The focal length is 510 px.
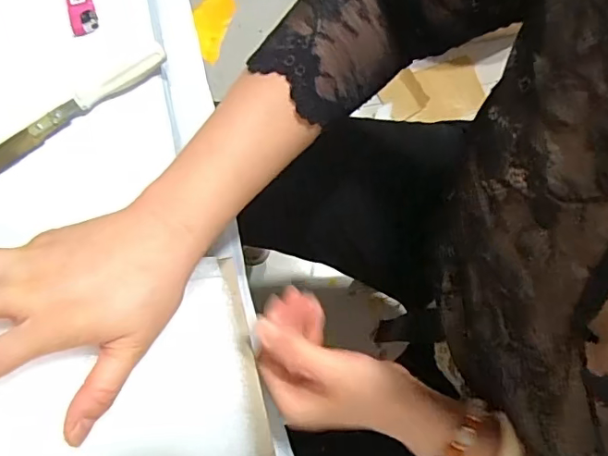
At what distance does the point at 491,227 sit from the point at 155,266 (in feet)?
0.643

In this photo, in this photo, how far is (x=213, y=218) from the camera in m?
0.321

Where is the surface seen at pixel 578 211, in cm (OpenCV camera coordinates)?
(12.7, -0.8, 23.7)

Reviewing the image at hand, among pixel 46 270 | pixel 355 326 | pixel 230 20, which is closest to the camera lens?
pixel 46 270

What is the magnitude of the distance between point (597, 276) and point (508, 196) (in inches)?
2.52

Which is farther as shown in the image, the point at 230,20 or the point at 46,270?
the point at 230,20

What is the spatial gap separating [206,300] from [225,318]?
0.020m

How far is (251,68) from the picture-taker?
343mm

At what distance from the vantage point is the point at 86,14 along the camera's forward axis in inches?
16.73

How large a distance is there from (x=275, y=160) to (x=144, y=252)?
0.101 metres

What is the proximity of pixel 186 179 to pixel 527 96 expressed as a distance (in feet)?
0.648

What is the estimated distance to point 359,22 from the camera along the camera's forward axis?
0.337 m

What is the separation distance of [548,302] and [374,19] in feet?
0.677

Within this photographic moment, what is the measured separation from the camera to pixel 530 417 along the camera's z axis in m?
0.271

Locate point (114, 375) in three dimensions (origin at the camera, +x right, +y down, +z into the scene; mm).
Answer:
(-109, 85, 293)

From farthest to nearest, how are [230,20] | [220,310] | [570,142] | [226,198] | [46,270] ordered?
[230,20]
[220,310]
[226,198]
[46,270]
[570,142]

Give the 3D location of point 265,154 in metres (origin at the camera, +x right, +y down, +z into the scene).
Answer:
(-0.025, -0.047, 0.332)

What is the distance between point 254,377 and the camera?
0.364 meters

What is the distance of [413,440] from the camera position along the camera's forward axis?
0.349 meters

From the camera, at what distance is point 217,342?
1.186ft

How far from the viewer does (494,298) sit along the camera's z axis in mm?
294

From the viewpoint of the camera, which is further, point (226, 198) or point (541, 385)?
point (226, 198)

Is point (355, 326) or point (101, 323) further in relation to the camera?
point (355, 326)
